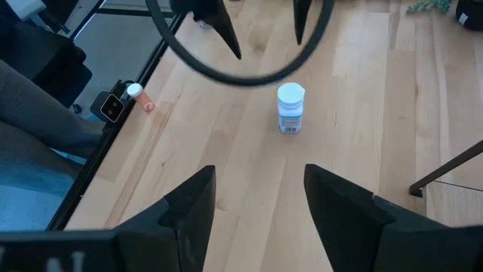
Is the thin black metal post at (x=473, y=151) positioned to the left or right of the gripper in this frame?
Right.
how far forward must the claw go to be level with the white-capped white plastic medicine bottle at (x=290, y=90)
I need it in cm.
~26.9 cm.
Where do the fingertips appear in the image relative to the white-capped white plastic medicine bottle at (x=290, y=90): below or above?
Below.
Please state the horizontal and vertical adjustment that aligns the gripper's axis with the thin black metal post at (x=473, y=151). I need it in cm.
20.9 cm to the right, then 4.0 cm down.
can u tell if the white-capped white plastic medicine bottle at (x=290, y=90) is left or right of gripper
Right.
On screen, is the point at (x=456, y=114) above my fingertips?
Yes.
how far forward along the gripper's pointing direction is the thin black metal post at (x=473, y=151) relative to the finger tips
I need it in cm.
~11.2 cm.
